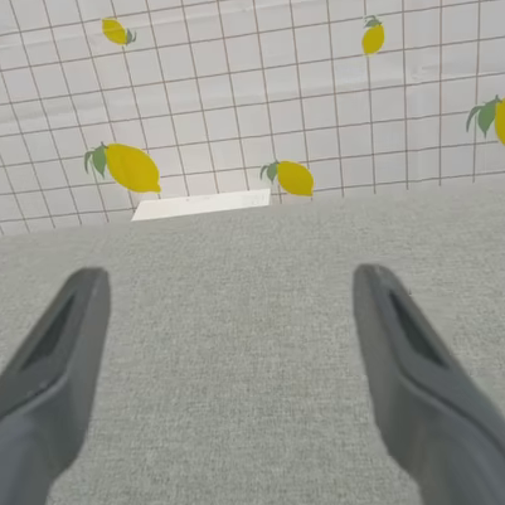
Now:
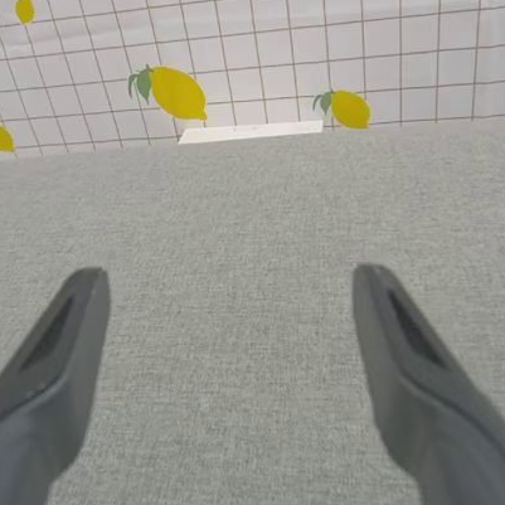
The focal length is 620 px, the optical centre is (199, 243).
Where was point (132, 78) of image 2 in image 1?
[88, 155]
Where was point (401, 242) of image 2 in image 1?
[321, 306]
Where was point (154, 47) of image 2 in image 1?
[108, 126]
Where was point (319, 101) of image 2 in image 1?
[265, 171]
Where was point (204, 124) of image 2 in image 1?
[159, 195]
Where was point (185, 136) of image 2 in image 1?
[140, 209]
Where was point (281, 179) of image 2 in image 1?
[219, 252]
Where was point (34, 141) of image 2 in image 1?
out of view
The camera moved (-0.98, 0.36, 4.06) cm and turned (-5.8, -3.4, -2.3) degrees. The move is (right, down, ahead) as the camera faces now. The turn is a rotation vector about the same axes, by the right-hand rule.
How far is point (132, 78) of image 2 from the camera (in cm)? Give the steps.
Match in image 1: (88, 155)
Lens distortion: small
Without the rotation = (88, 155) rotated by (5.8, 3.4, 2.3) degrees = (129, 87)
Parallax in y = 87 − 78 = 9 px, too small to triangulate
Depth ≈ 96.5 cm
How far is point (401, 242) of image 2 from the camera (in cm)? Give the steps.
Match in image 1: (321, 306)
Lens distortion: small
Without the rotation = (321, 306) rotated by (5.8, 3.4, 2.3) degrees = (358, 249)
Parallax in x = 358 − 401 = -43 px
Pixels from centre = 358 − 199 = 159 px
Depth = (focal length × move right − pixels from centre × move ahead) ÷ parallax = (620 × (-0.98) − 159 × 4.06) ÷ (-43) = (-607.6 − 645.54) ÷ (-43) = -1253.14 ÷ (-43) = 29.1 cm
